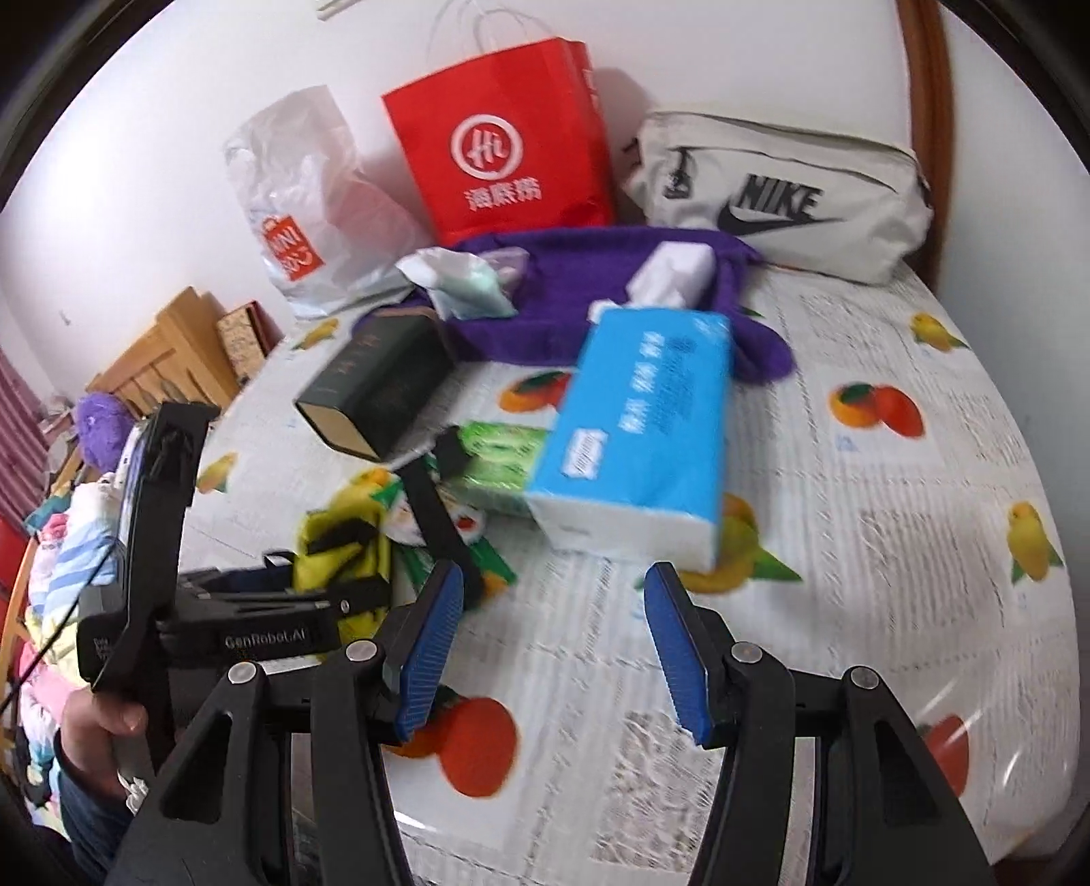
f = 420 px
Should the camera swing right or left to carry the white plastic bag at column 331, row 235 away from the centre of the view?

right

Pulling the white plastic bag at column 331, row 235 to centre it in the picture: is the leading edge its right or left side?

right

